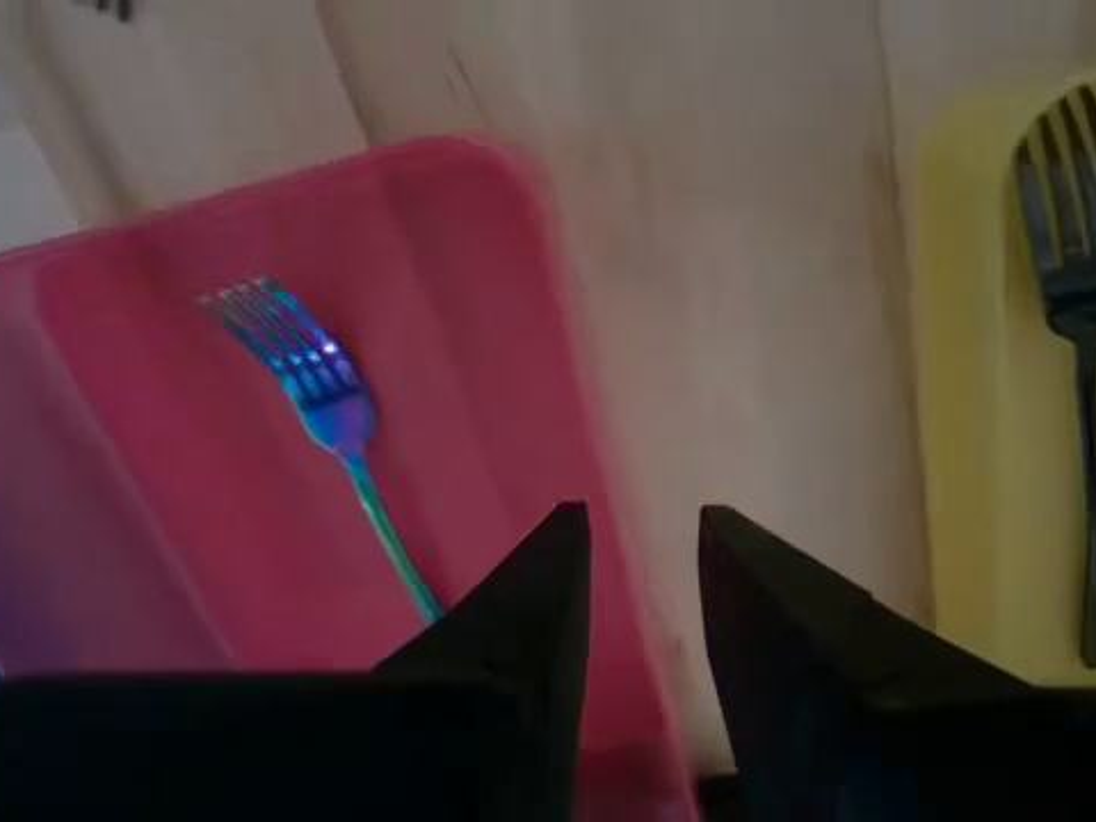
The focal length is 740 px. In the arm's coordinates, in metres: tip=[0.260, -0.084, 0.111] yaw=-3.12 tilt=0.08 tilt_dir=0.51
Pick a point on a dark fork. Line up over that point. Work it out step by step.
Dark fork: at (1088, 259)
Going straight down, the gripper lands at: (658, 324)
Error right in the picture: about 0.119 m
Error up in the picture: about 0.022 m
Picture right, in the arm's axes = (cos(yaw), sin(yaw)) = (cos(-3.12), sin(-3.12)) = (-1.000, -0.022)
Picture up, in the arm's axes = (-sin(yaw), cos(yaw)) = (0.022, -1.000)
Move = error right * picture right + error up * picture up = 0.119 * (-1.000, -0.022) + 0.022 * (0.022, -1.000) = (-0.119, -0.025) m
Goal = tip + move = (0.260, -0.084) + (-0.119, -0.025) = (0.141, -0.109) m
Length of the move = sqrt((-0.119)^2 + (-0.025)^2) = 0.122 m
Lined up to begin with (within 0.02 m)? 0.122 >= 0.02, so no
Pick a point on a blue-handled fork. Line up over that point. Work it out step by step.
Blue-handled fork: at (302, 355)
Going straight down, the gripper lands at: (658, 324)
Error right in the picture: about -0.109 m
Error up in the picture: about -0.009 m
Picture right, in the arm's axes = (cos(yaw), sin(yaw)) = (cos(-3.12), sin(-3.12)) = (-1.000, -0.022)
Picture up, in the arm's axes = (-sin(yaw), cos(yaw)) = (0.022, -1.000)
Move = error right * picture right + error up * picture up = -0.109 * (-1.000, -0.022) + (-0.009) * (0.022, -1.000) = (0.109, 0.011) m
Goal = tip + move = (0.260, -0.084) + (0.109, 0.011) = (0.369, -0.073) m
Length of the move = sqrt(0.109^2 + 0.011^2) = 0.110 m
Lined up to begin with (within 0.02 m)? 0.110 >= 0.02, so no
